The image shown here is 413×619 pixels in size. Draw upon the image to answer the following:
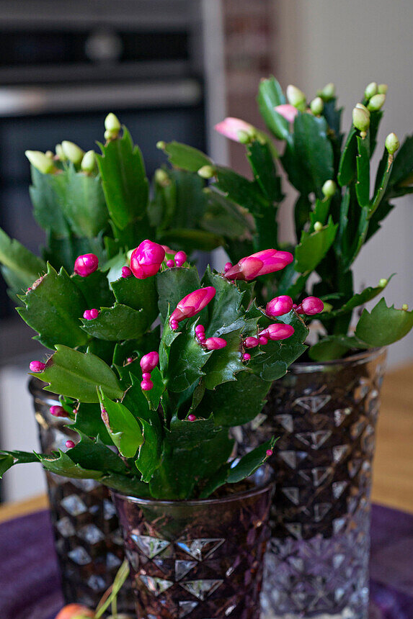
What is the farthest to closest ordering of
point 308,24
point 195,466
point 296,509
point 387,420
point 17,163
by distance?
point 308,24
point 17,163
point 387,420
point 296,509
point 195,466

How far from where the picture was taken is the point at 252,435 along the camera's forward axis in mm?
575

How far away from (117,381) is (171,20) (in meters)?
2.08

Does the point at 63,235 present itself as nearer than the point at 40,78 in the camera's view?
Yes

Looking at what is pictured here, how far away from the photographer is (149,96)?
231 centimetres

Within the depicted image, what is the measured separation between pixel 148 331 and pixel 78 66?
182cm

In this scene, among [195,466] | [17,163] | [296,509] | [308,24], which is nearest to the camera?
[195,466]

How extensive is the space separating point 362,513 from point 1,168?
1.63 m

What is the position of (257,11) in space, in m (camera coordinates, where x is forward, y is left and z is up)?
(2.65, -0.15, 0.88)

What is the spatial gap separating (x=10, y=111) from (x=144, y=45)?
0.46 metres

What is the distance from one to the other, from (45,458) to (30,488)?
1.36 m

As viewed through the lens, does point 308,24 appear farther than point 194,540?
Yes

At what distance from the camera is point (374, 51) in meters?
2.97

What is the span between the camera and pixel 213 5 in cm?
248

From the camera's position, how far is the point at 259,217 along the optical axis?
57 cm

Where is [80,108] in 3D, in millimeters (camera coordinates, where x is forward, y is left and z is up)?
(2167, 305, 486)

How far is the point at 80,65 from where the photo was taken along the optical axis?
86.2 inches

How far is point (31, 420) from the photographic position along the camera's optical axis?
1.83 metres

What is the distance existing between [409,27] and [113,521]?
2849 millimetres

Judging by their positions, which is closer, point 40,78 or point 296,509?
point 296,509

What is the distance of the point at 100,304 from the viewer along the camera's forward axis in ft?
1.66

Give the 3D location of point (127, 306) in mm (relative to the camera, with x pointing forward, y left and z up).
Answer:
(454, 40, 1)

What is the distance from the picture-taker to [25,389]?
1.90 metres
